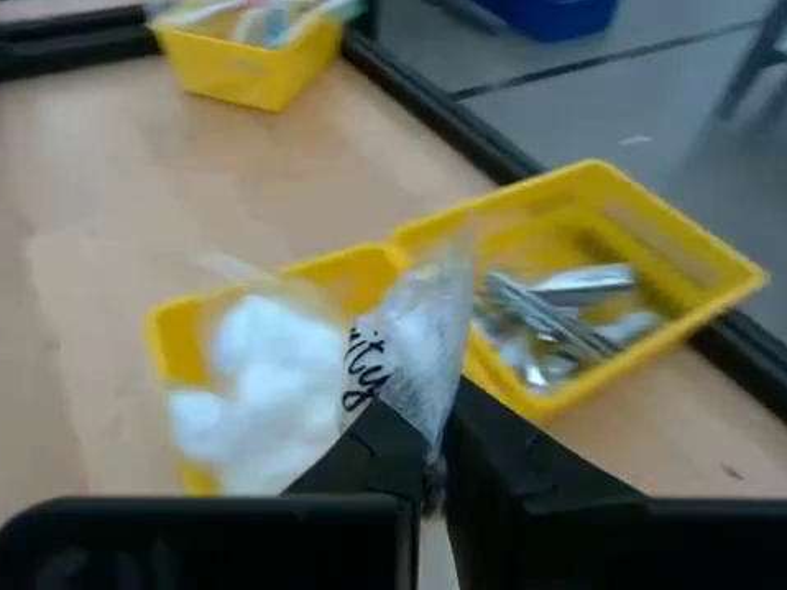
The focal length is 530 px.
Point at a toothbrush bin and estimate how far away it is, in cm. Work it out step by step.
Pixel: (239, 73)
Opposite edges: (172, 68), (325, 64)
Span in pixels = √((325 − 172)² + (68 − 64)²) = 153 px
Physical span ≈ 13.0 cm
Distance from the camera = focal length × physical span / span in pixels = 530 × 13.0 / 153 = 45.0 cm
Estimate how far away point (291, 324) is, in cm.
19.3
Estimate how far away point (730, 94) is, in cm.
223.9
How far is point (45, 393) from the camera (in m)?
0.252
